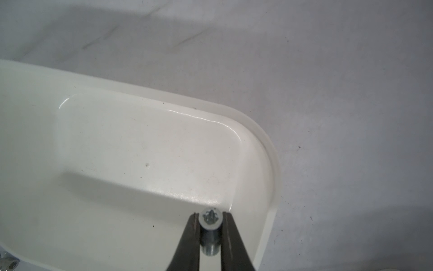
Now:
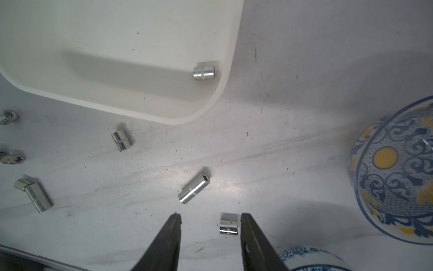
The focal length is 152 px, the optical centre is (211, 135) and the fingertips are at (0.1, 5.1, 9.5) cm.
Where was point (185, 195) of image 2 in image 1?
out of view
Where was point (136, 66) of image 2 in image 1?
[144, 192]
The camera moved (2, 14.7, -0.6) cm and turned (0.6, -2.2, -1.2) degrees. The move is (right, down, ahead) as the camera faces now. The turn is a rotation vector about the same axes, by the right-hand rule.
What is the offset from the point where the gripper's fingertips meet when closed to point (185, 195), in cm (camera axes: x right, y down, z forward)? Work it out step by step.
Match in image 1: out of view, so can't triangulate
Estimated depth ≈ 20.8 cm
Right of the camera ≈ -3.5 cm
Down from the camera ≈ 7.6 cm
From the fingertips = (right, down, depth) − fingertips = (-3.5, 7.6, 20.8) − (0.1, 5.1, 9.5) = (-3.6, 2.5, 11.3) cm
Would the fingertips close on that exact spot? no
